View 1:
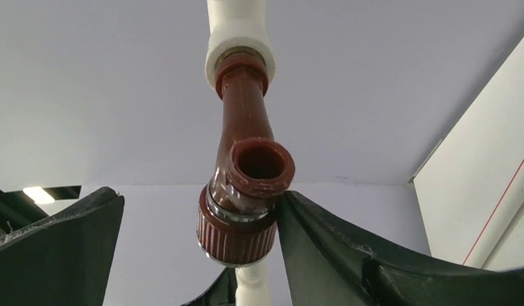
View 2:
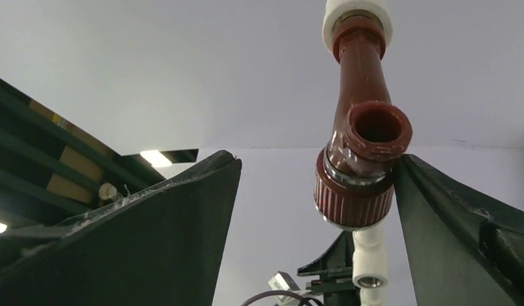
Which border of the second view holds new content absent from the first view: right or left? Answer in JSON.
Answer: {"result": "left"}
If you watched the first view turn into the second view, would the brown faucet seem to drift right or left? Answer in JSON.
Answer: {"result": "right"}
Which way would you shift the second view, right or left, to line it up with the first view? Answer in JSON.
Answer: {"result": "left"}
